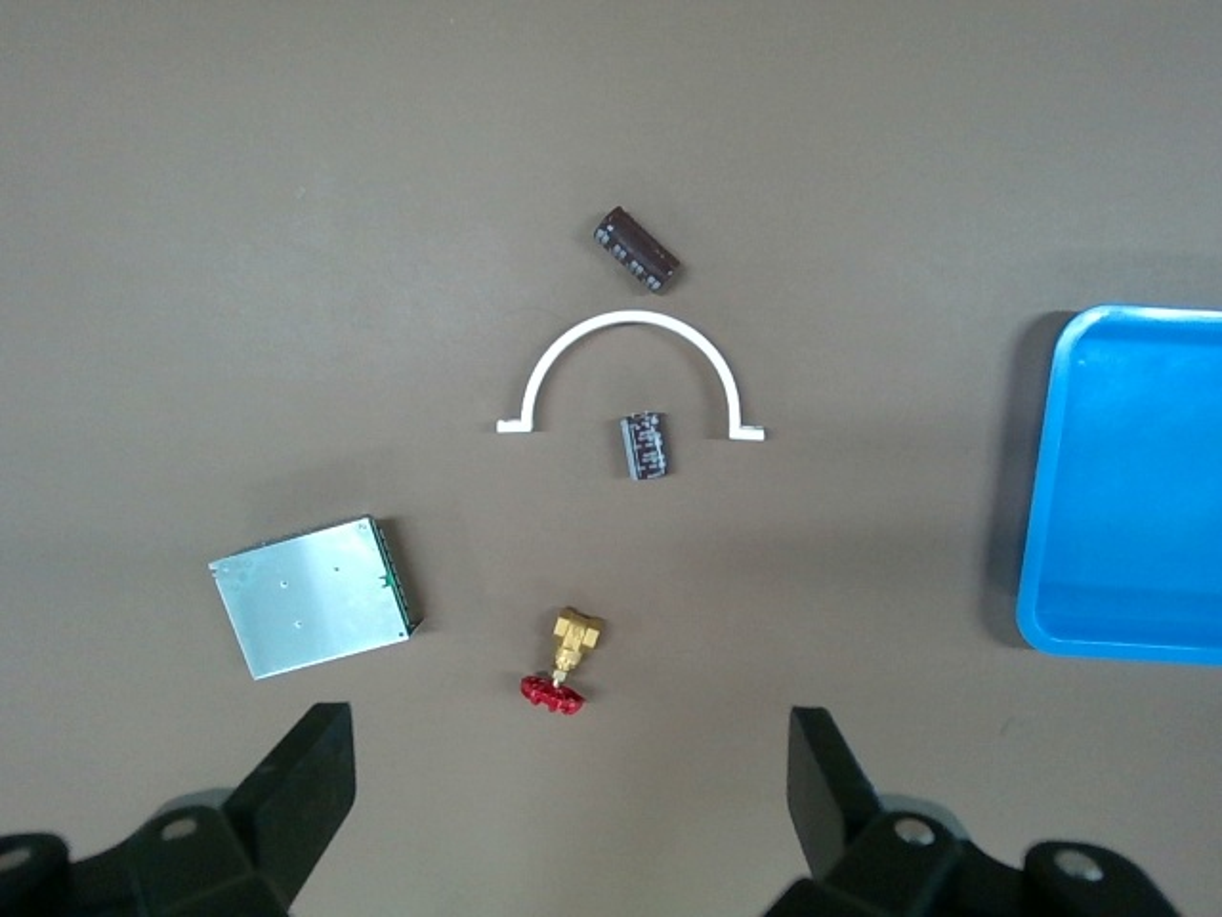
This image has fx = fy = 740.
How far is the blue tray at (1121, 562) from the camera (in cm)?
55.3
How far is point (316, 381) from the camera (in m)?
0.570
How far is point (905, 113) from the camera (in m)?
0.533
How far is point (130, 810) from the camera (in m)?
0.628
